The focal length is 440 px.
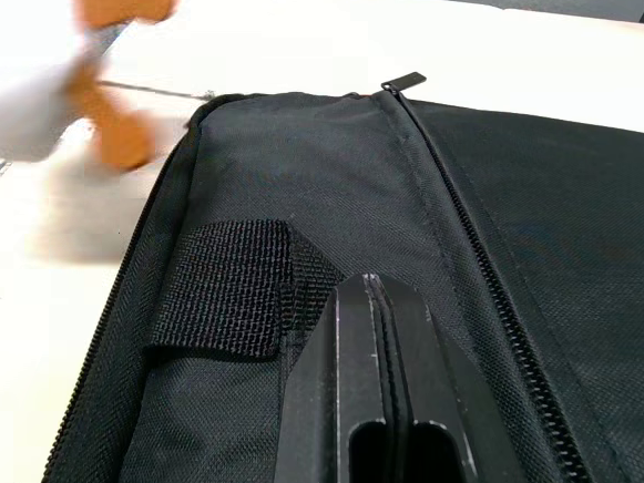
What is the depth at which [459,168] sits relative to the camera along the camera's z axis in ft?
0.473

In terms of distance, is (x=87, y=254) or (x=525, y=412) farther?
(x=87, y=254)

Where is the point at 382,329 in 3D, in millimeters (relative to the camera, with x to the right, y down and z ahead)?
(10, 14, 70)

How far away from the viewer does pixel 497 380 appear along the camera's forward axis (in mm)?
86

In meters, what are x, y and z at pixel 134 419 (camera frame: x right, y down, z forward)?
(-0.040, 0.038, 0.091)

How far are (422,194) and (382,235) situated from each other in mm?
24

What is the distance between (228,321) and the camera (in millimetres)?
100

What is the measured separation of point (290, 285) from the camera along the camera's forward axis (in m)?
0.107

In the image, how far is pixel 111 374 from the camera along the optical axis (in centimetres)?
9.4

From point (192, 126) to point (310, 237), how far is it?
0.086m

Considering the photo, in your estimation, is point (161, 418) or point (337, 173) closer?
point (161, 418)

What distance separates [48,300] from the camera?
0.163 meters

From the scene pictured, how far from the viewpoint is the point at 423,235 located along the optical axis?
0.122 meters

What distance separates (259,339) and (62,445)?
0.042 m

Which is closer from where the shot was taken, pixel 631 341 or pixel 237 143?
pixel 631 341

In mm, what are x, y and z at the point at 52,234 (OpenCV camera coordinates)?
(-117, -3, 189)

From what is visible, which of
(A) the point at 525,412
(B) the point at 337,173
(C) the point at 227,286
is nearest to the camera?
(A) the point at 525,412

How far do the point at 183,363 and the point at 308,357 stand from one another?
4.3cm

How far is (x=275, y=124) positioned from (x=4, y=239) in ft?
0.408

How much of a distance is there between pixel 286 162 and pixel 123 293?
2.73 inches

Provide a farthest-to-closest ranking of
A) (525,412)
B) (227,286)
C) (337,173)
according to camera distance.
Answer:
(337,173) > (227,286) > (525,412)

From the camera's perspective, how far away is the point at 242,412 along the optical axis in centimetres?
8.8

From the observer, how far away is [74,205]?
0.204 meters
